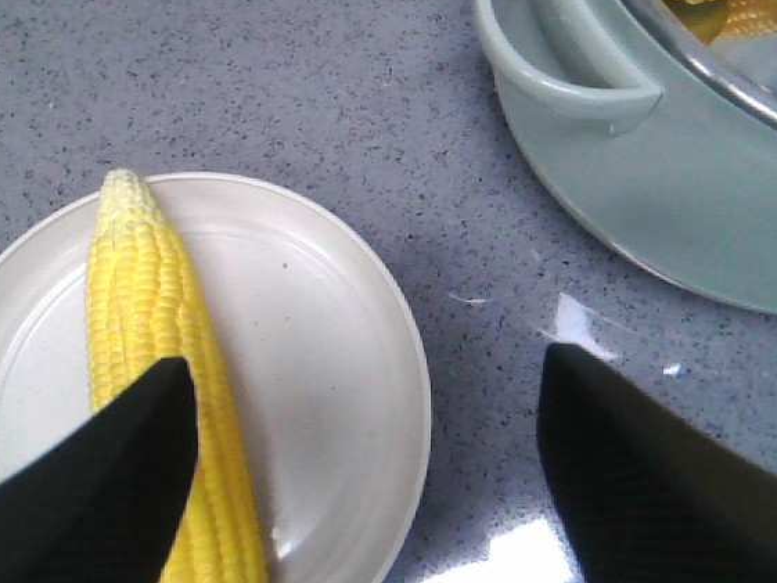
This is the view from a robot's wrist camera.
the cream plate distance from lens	0.288 metres
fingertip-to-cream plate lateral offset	left by 0.020 metres
